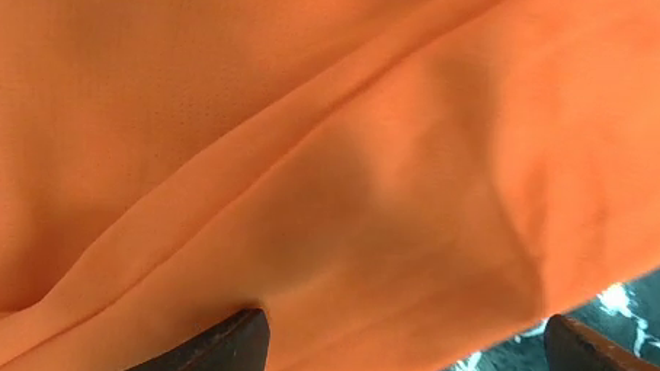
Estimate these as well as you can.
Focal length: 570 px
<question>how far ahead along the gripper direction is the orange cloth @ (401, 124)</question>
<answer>~2.3 centimeters</answer>
